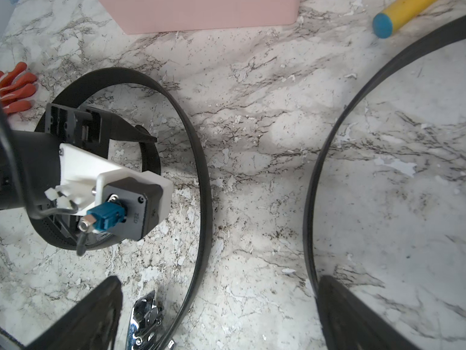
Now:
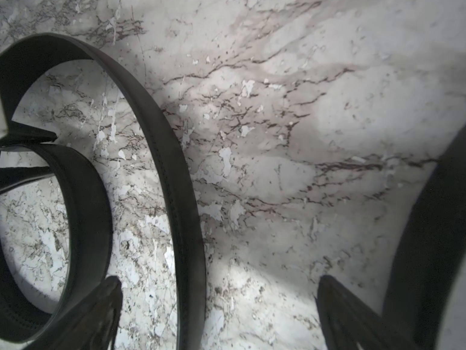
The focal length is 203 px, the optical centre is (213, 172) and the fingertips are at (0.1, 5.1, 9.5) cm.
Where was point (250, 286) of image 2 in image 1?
[238, 221]
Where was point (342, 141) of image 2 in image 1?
[283, 143]
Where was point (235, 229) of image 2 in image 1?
[230, 191]
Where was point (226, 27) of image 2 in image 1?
[226, 90]
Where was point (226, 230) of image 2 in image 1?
[225, 192]
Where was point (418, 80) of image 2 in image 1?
[312, 116]
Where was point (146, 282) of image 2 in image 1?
[173, 231]
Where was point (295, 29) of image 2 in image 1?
[260, 93]
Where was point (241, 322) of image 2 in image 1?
[234, 244]
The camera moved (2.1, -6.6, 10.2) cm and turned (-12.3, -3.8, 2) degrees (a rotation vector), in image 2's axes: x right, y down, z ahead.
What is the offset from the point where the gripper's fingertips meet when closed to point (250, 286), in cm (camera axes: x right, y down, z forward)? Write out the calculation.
Match in image 1: (238, 221)
Lens distortion: small
Corrected for the turn = (238, 221) rotated by (12.3, 3.8, -2) degrees = (252, 176)
Disparity in y = 176 - 286 = -110 px
Pixels from centre = 176 - 172 = 4 px
Depth = (focal length * move down - pixels from centre * move ahead) / disparity = (203 * (-6.6) - 4 * 10.2) / (-110) = (-1339.8 - 40.8) / (-110) = -1380.6 / (-110) = 12.6 cm
Right of the camera ~ 2.2 cm
Down from the camera ~ 6.6 cm
From the fingertips = (right, down, depth) - fingertips = (2.2, 6.6, 12.6) - (0.1, 5.1, 9.5) = (2.1, 1.5, 3.1) cm
Between the fingers? no
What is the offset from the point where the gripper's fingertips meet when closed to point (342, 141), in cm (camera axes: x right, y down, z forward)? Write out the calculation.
Match in image 1: (283, 143)
Lens distortion: small
Corrected for the turn = (283, 143) rotated by (12.3, 3.8, -2) degrees = (301, 92)
Disparity in y = 92 - 141 = -49 px
Pixels from centre = 92 - 172 = -80 px
Depth = (focal length * move down - pixels from centre * move ahead) / disparity = (203 * (-6.6) - (-80) * 10.2) / (-49) = (-1339.8 - (-816)) / (-49) = -523.8 / (-49) = 10.7 cm
Right of the camera = (x - centre x) * depth / focal length = (342 - 213) * 10.7 / 203 = 6.8 cm
Down from the camera = (y - centre y) * depth / focal length = (141 - 172) * 10.7 / 203 = -1.6 cm
From the fingertips = (right, down, depth) - fingertips = (6.8, -1.6, 10.7) - (0.1, 5.1, 9.5) = (6.7, -6.7, 1.2) cm
Between the fingers? no
